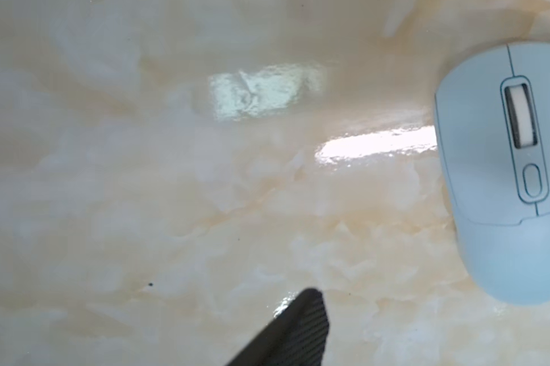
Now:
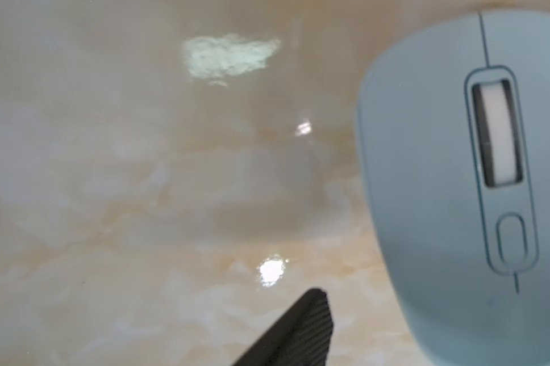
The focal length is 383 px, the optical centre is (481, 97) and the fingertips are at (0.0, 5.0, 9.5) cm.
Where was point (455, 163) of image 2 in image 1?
[495, 135]
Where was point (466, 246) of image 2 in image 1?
[504, 184]
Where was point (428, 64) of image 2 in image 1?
[478, 77]
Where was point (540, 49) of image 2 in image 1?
[545, 65]
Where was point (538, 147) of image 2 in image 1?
[546, 123]
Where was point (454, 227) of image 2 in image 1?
[496, 173]
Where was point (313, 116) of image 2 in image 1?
[399, 116]
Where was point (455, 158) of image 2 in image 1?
[496, 132]
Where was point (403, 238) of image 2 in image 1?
[463, 183]
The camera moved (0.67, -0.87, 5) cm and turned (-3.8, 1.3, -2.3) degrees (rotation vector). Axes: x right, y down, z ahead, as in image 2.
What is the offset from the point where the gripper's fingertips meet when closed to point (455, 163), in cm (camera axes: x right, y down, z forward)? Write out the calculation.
In image 1: (495, 135)
Lens distortion: small
Corrected for the turn = (495, 135) rotated by (3.8, -1.3, 2.3) degrees = (485, 110)
Disparity in y = 110 − 163 = -53 px
Pixels from centre = 110 − 97 = 13 px
Depth = (focal length × move down − pixels from centre × move ahead) ÷ disparity = (383 × (-0.87) − 13 × 5) ÷ (-53) = (-333.21 − 65) ÷ (-53) = -398.21 ÷ (-53) = 7.5 cm
Right of the camera = (x − centre x) × depth ÷ focal length = (455 − 481) × 7.5 ÷ 383 = -0.5 cm
Down from the camera = (y − centre y) × depth ÷ focal length = (163 − 97) × 7.5 ÷ 383 = 1.3 cm
Offset = (right, down, depth) − fingertips = (-0.5, 1.3, 7.5) − (0.0, 5.0, 9.5) = (-0.5, -3.7, -2.0) cm
If I closed now, would that point be between the fingertips? no
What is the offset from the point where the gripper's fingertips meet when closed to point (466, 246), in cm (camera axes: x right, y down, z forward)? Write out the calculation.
In image 1: (504, 184)
Lens distortion: small
Corrected for the turn = (504, 184) rotated by (3.8, -1.3, 2.3) degrees = (492, 158)
Disparity in y = 158 − 246 = -88 px
Pixels from centre = 158 − 97 = 61 px
Depth = (focal length × move down − pixels from centre × move ahead) ÷ disparity = (383 × (-0.87) − 61 × 5) ÷ (-88) = (-333.21 − 305) ÷ (-88) = -638.21 ÷ (-88) = 7.3 cm
Right of the camera ≈ -0.3 cm
Down from the camera ≈ 2.6 cm
Offset = (right, down, depth) − fingertips = (-0.3, 2.6, 7.3) − (0.0, 5.0, 9.5) = (-0.3, -2.4, -2.2) cm
If I closed now, would that point be between the fingertips? no
